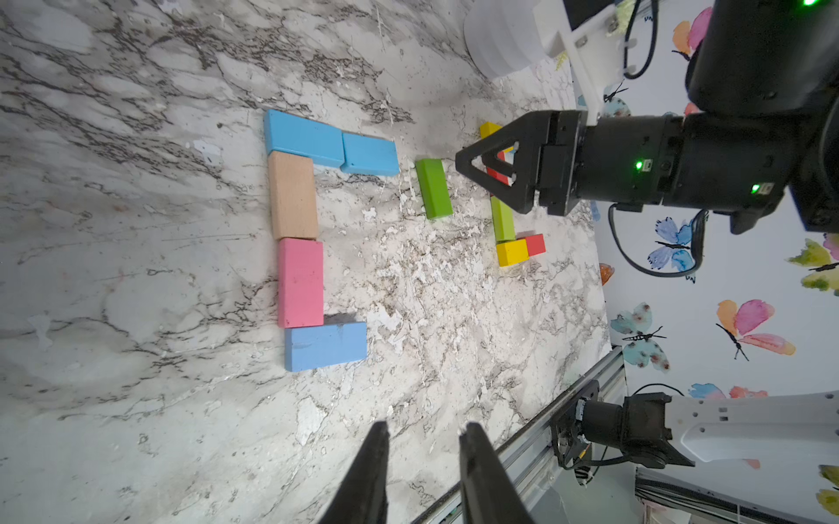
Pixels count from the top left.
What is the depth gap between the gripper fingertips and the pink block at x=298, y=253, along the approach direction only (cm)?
13.3 cm.
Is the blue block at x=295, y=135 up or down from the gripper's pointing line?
Up.
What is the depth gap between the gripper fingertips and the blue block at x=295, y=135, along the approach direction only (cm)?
18.3 cm.
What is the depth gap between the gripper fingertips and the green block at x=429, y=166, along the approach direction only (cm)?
27.1 cm.
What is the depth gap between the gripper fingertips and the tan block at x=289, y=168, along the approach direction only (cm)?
16.7 cm.
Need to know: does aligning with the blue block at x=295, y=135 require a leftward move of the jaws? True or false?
True.
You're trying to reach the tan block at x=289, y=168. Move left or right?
Left.
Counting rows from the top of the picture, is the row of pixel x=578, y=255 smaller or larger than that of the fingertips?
Smaller.
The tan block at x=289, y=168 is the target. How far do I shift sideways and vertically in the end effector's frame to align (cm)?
Left by 10.0 cm; up by 5.0 cm.
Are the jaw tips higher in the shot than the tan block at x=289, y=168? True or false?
False.
